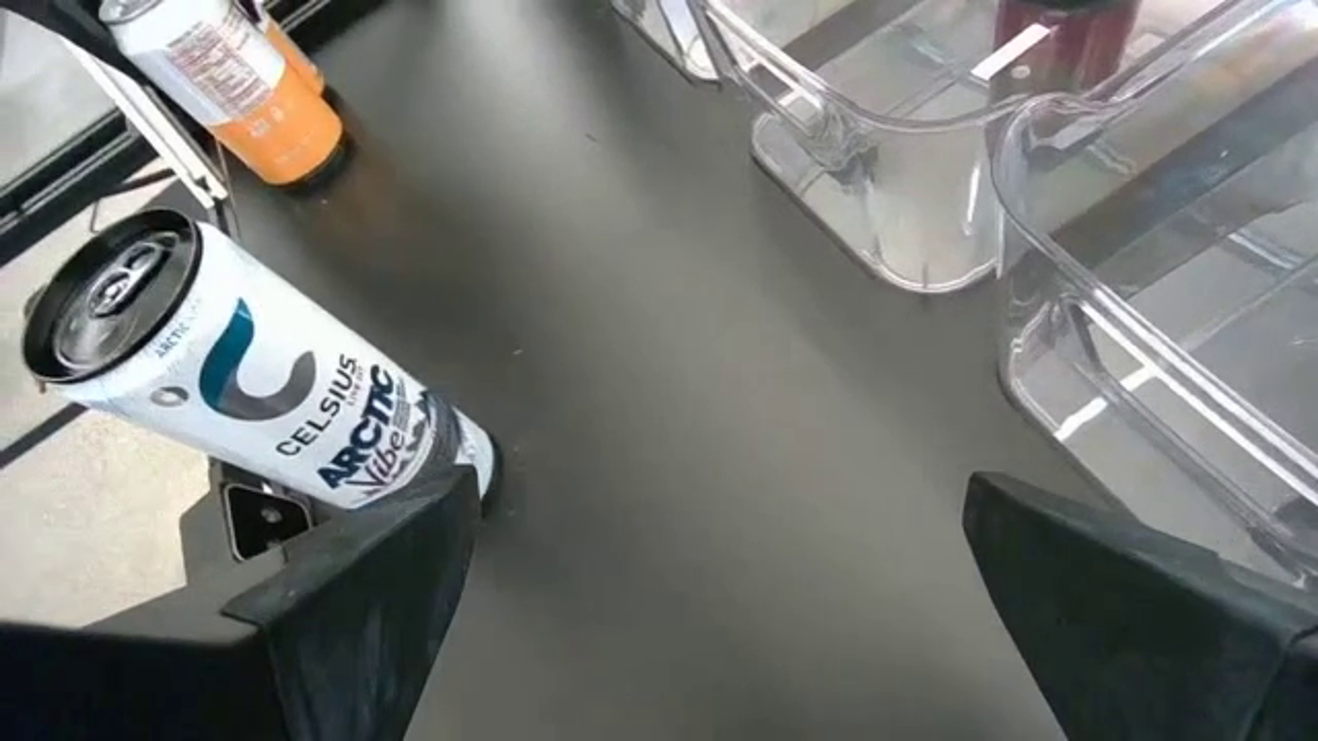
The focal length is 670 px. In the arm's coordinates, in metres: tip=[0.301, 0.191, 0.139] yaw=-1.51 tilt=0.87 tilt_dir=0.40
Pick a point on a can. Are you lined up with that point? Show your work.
Can: at (176, 340)
Going straight down, the gripper lands at: (848, 599)
Offset right in the picture ~ -0.138 m
Offset up in the picture ~ 0.049 m
Picture right, in the arm's axes = (cos(yaw), sin(yaw)) = (cos(-1.51), sin(-1.51)) = (0.061, -0.998)
Picture up, in the arm's axes = (-sin(yaw), cos(yaw)) = (0.998, 0.061)
Move = offset right * picture right + offset up * picture up = -0.138 * (0.061, -0.998) + 0.049 * (0.998, 0.061) = (0.040, 0.141) m
Target = tip + move = (0.301, 0.191) + (0.040, 0.141) = (0.341, 0.332) m
Distance to move = sqrt(0.040**2 + 0.141**2) = 0.147 m
Lined up (within 0.02 m)? 0.147 >= 0.02, so no
